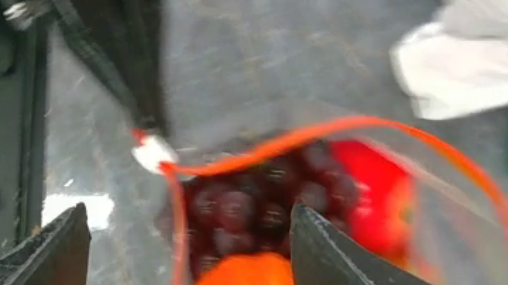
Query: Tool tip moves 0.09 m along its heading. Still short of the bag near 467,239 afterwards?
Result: yes
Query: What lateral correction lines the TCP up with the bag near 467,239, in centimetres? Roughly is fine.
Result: right by 23 cm
